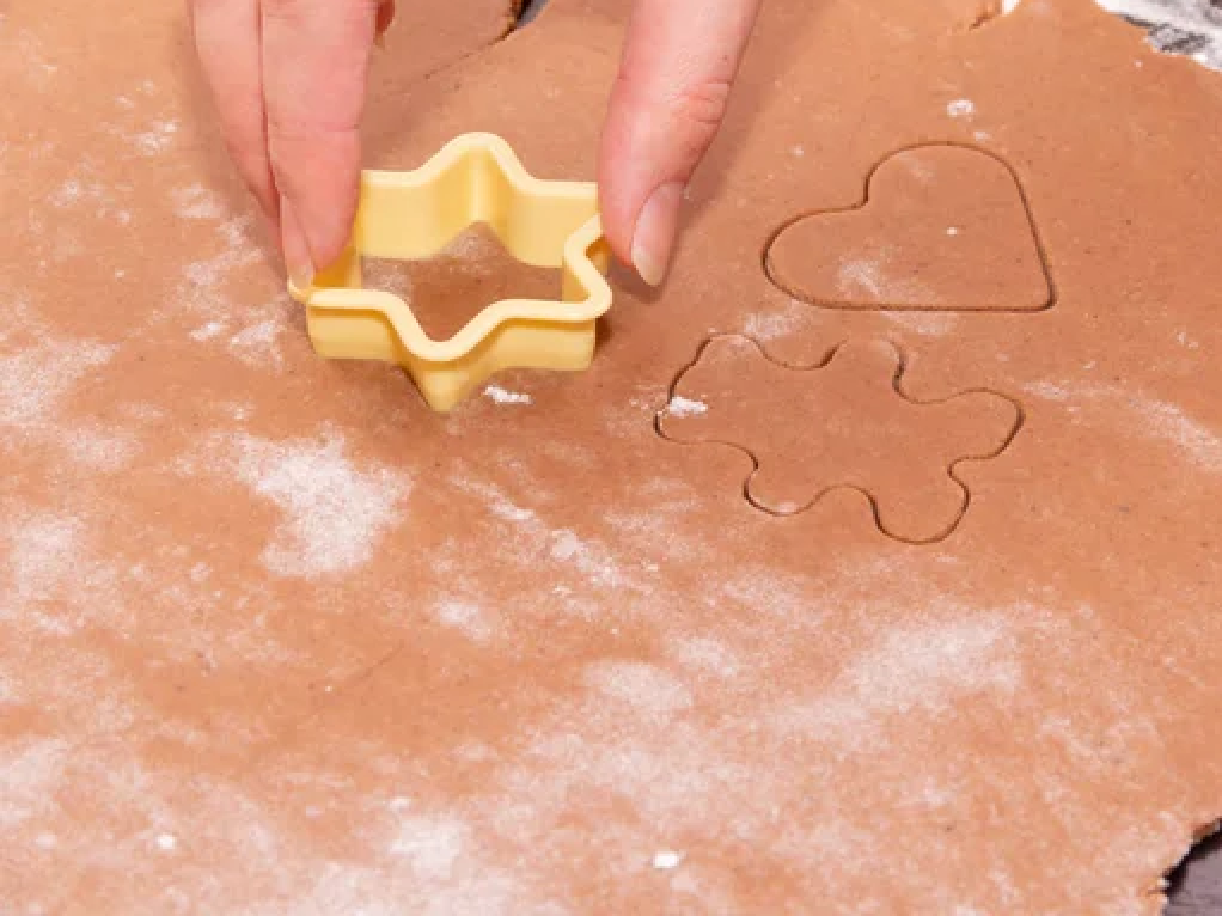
- is the plastic cookie cutter at (426, 233) thinner than 9 centimetres across
- Yes.
- How much length does the flower-shaped imprint in dough at (840, 431) have?
- 5.1 centimetres.
- depth from camera for the plastic cookie cutter at (426, 233)
- 44.9 centimetres.
